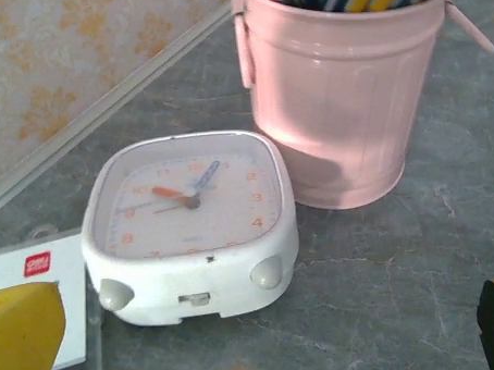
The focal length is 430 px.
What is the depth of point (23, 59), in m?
0.311
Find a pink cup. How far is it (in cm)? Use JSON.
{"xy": [336, 101], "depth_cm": 18.5}
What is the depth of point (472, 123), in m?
0.279
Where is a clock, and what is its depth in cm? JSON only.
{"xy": [189, 226], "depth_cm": 18.0}
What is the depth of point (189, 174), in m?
0.207
